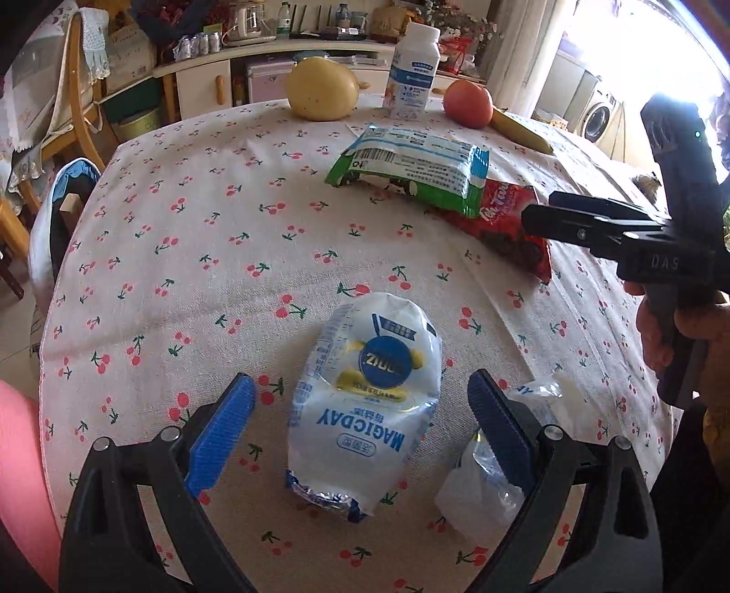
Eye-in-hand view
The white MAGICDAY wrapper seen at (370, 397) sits 107 millimetres from the camera.
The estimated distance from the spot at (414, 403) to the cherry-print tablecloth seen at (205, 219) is 173 millimetres.
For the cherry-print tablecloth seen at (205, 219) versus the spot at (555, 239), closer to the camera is the spot at (555, 239).
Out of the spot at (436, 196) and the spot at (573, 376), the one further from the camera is the spot at (436, 196).
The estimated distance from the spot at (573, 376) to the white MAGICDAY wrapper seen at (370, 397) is 140 millimetres.
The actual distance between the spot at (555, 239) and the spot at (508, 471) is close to 121 millimetres.
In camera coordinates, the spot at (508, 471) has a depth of 66 millimetres.
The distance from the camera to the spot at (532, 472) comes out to 54 millimetres.
